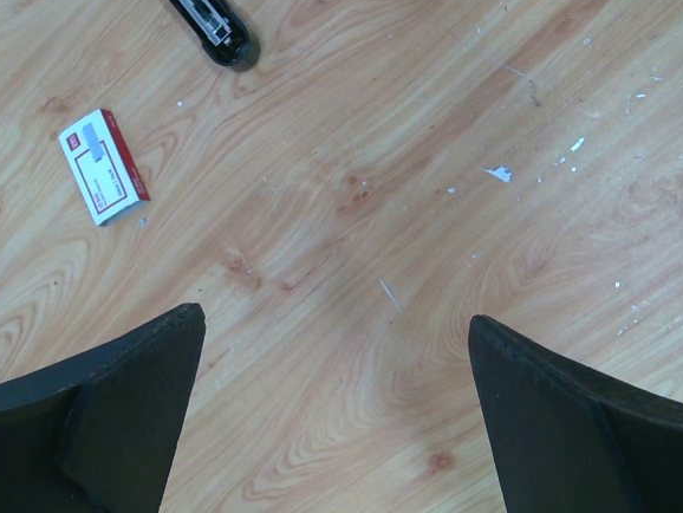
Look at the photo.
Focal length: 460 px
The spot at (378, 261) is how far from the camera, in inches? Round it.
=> About 11 inches.
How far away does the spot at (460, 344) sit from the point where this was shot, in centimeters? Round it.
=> About 27 centimeters.
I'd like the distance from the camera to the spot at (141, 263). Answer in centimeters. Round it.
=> I'd estimate 32 centimeters.
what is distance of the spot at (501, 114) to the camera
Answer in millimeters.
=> 258 millimeters, roughly.
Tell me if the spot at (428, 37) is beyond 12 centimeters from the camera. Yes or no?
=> yes
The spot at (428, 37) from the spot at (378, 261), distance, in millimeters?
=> Roughly 132 millimeters.
